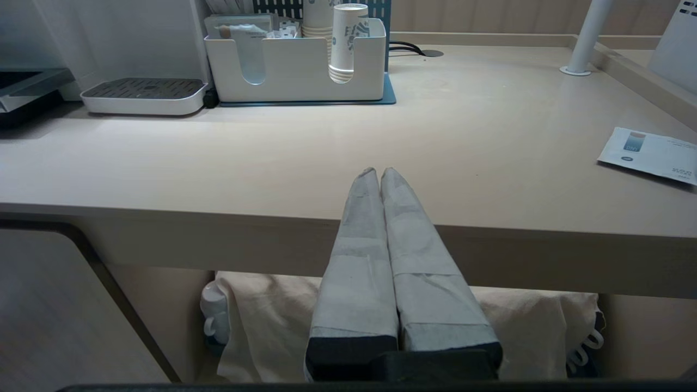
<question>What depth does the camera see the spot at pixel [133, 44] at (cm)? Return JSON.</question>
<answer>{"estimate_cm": 59.1}</answer>
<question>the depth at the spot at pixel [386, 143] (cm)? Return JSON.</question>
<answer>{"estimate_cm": 49.0}</answer>
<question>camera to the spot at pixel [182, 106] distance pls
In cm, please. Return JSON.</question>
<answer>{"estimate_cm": 55.4}</answer>
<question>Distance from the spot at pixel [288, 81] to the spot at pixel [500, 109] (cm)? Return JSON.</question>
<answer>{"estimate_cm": 35.0}</answer>
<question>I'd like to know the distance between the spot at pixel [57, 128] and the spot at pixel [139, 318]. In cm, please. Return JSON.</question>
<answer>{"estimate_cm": 32.0}</answer>
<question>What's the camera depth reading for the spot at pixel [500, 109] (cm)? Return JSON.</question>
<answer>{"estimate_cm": 57.6}</answer>
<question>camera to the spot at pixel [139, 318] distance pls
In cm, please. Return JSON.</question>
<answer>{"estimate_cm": 53.7}</answer>
